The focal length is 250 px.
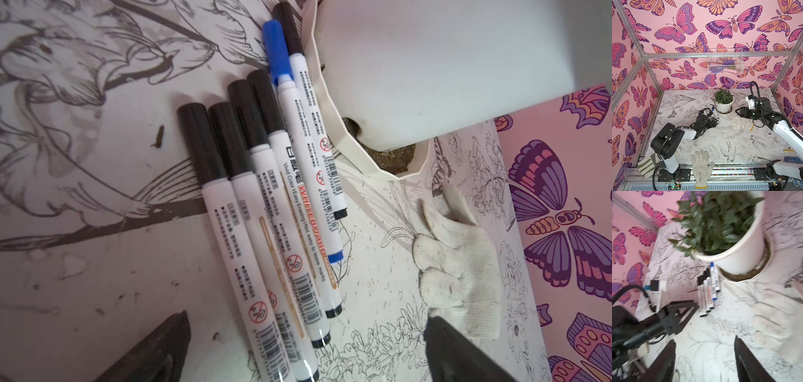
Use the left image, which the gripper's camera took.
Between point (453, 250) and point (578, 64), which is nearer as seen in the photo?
point (578, 64)

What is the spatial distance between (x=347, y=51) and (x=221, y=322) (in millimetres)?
159

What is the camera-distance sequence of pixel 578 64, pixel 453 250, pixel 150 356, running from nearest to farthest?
pixel 150 356 < pixel 578 64 < pixel 453 250

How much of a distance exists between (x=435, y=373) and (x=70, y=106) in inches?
6.40

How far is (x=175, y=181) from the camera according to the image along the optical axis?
0.362ft

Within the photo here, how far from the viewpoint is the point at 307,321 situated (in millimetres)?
127

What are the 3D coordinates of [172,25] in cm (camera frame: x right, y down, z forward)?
(-6.6, -7.8, 12.3)

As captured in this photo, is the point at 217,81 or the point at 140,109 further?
the point at 217,81

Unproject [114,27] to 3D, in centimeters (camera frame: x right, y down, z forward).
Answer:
(-8.2, -6.7, 10.6)

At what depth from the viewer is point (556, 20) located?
0.095 metres

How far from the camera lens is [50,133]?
8.7cm

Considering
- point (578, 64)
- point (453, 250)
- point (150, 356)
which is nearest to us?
point (150, 356)

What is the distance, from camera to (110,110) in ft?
0.325

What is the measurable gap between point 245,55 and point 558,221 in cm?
68.2

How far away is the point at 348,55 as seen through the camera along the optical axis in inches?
6.12

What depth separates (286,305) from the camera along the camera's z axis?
119 mm

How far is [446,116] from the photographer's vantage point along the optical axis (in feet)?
0.508

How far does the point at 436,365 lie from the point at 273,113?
0.420ft

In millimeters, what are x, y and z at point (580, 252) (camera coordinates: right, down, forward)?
(540, 114, 483)

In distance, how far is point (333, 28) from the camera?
0.159 metres

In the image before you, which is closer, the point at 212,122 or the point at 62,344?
the point at 62,344

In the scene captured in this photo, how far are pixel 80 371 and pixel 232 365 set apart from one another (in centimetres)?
5.4

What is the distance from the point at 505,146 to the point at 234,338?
726mm
